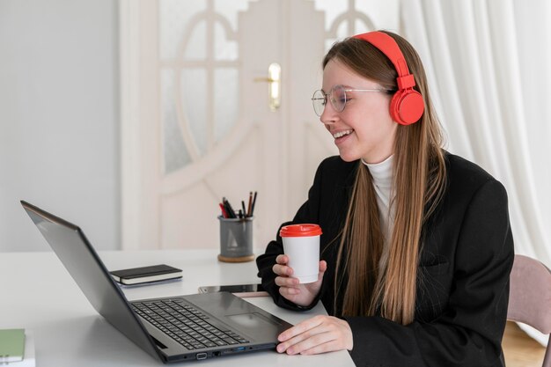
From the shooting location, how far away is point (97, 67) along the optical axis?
3.97 metres

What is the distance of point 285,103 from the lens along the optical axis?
13.3 feet

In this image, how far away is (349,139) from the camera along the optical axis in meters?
1.64

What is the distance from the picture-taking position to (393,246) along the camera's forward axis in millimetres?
1571

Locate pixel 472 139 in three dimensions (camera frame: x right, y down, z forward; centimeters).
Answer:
(98, -22, 378)

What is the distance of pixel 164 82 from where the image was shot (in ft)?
13.3

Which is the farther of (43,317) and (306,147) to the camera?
(306,147)

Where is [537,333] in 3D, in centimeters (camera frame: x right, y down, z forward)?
(124, 71, 358)

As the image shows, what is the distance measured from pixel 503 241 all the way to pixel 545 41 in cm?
231

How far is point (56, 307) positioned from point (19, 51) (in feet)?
9.08

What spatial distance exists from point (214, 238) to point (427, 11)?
1.64 metres

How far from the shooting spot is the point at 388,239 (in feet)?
5.60

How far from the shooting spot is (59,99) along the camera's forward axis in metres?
3.98

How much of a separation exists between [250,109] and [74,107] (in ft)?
3.05

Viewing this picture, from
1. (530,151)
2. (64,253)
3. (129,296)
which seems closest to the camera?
(64,253)

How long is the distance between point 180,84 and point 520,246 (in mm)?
1923

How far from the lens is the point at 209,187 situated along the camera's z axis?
410cm

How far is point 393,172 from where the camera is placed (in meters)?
1.68

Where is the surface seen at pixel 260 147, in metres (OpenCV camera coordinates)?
(-0.08, -0.20, 4.10)

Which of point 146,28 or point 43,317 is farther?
point 146,28

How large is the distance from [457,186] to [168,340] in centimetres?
70

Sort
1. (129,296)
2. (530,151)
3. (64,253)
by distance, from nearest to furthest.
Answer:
(64,253) < (129,296) < (530,151)

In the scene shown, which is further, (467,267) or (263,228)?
(263,228)
